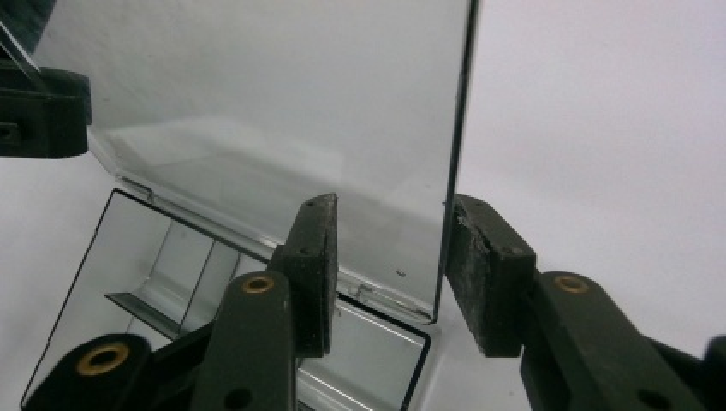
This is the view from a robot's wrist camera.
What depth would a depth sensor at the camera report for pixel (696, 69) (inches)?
6.2 inches
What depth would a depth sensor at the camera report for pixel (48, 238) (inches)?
11.0 inches
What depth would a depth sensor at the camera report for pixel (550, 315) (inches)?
2.5 inches
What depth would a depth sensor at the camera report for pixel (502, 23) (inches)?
7.6 inches
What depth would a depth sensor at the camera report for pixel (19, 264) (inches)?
11.2 inches
